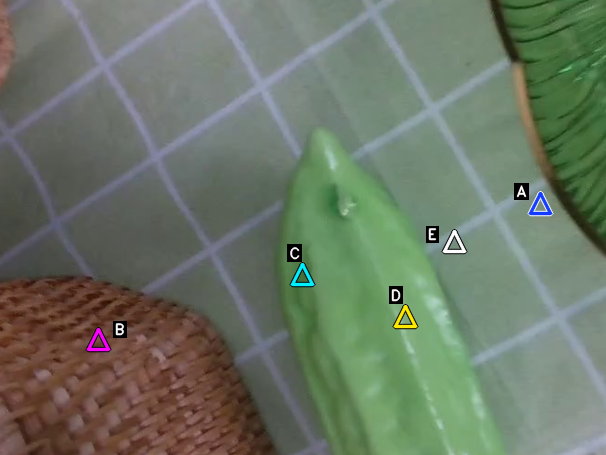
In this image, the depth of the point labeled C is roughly 25.7cm.
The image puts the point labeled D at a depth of 24.4cm.
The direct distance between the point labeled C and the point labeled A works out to 8.1cm.
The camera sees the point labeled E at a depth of 27.5cm.
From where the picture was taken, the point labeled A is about 26.7cm away.
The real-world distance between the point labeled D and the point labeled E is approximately 4.3cm.
